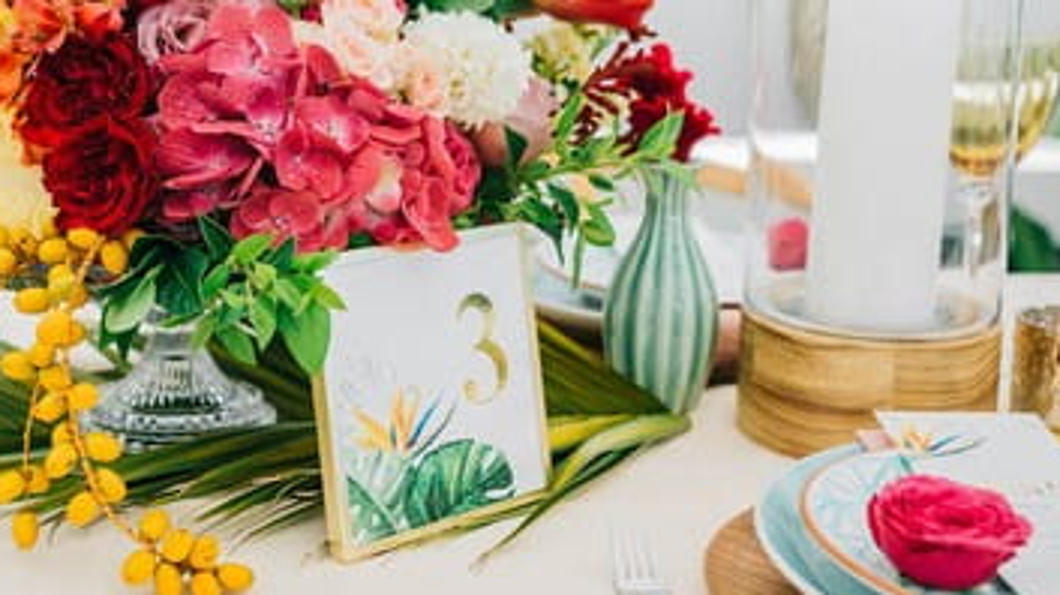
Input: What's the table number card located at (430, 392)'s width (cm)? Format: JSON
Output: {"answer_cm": 11.7}
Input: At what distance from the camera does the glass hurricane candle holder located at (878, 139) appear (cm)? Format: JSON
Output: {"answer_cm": 136.5}
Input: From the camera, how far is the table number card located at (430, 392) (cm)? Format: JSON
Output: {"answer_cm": 126.5}
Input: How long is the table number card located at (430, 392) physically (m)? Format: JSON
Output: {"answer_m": 0.169}
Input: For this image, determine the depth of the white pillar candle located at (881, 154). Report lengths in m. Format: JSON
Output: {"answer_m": 1.366}
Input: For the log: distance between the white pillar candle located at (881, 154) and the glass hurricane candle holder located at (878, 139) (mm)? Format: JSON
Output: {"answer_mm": 9}
